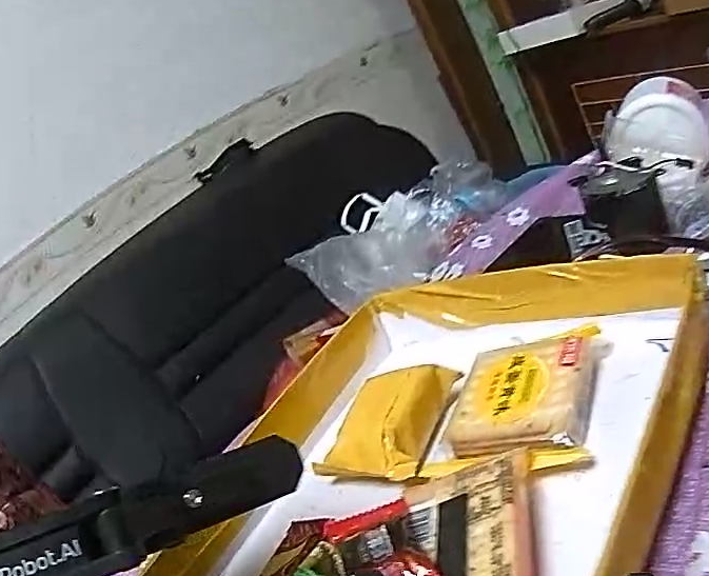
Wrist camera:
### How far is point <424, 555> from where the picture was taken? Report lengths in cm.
24.2 cm.

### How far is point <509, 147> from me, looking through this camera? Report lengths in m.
1.815 m.

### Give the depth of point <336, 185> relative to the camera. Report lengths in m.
1.486 m.

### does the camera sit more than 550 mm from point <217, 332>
Yes.

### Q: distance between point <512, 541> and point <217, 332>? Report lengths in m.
1.108 m.

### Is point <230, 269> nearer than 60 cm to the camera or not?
No.

